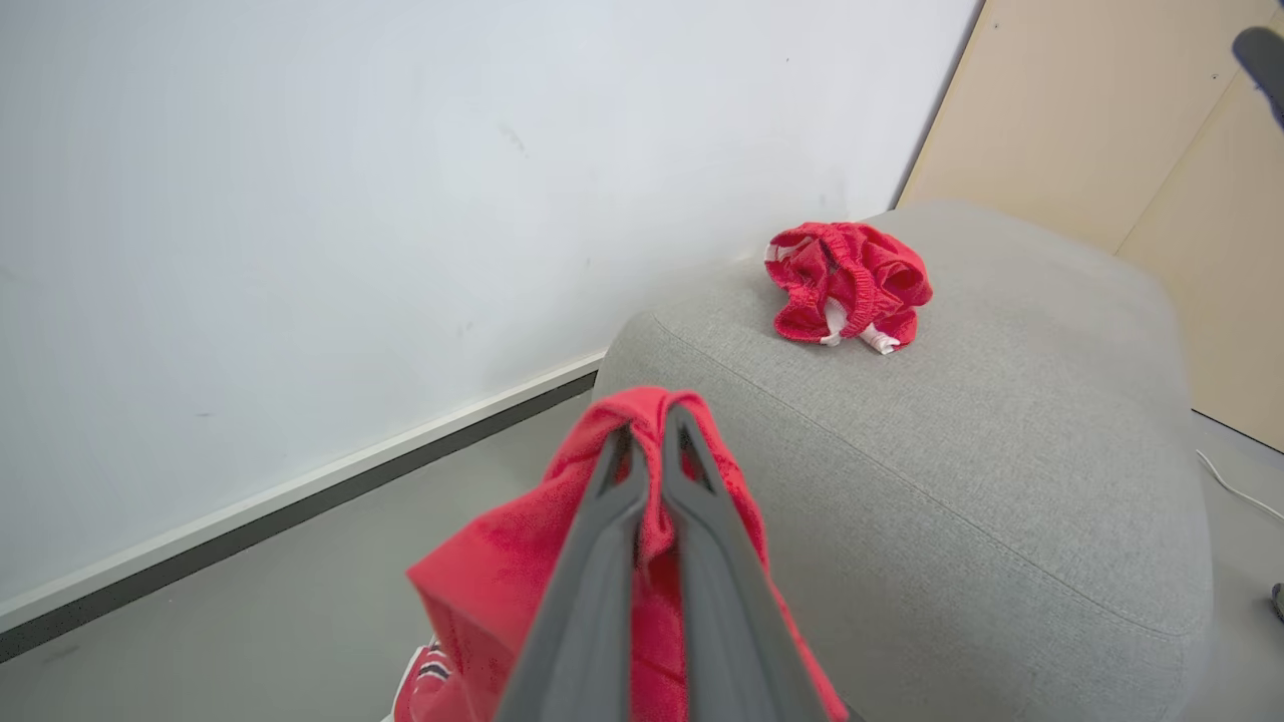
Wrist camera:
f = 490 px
> What's the actual width across the bunched red garment? [inches] Return JSON.
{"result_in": 5.7}
> What distance is the bunched red garment from the camera at? [inches] Return JSON.
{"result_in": 17.0}
